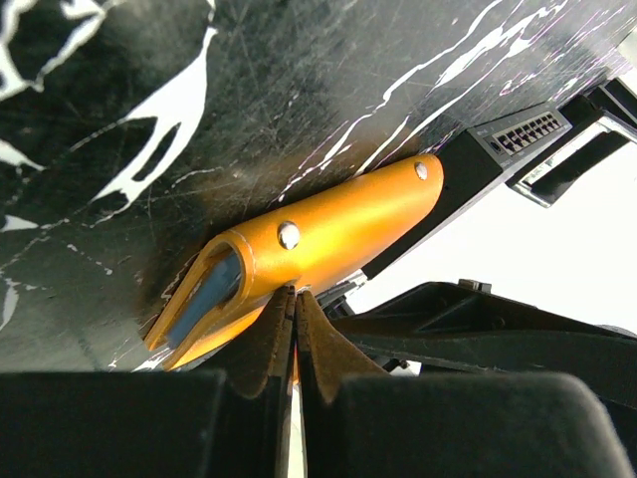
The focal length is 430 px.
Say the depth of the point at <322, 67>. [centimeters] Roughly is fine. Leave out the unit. 7
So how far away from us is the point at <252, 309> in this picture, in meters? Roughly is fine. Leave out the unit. 0.12
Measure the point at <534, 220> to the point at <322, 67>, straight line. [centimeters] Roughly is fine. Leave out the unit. 82
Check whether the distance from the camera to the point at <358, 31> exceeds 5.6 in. no
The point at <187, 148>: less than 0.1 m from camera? yes
